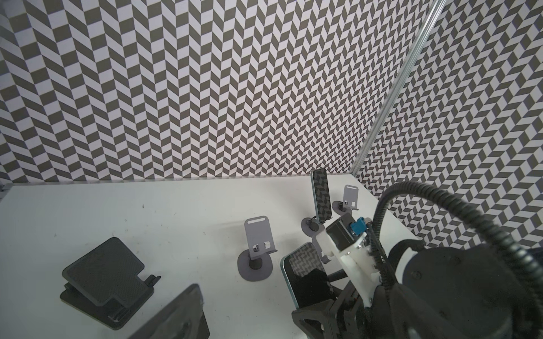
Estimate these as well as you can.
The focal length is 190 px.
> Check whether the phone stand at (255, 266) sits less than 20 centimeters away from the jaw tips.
no
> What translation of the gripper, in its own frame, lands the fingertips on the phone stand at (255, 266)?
left by 8.1 centimeters, down by 27.5 centimeters, forward by 25.8 centimeters
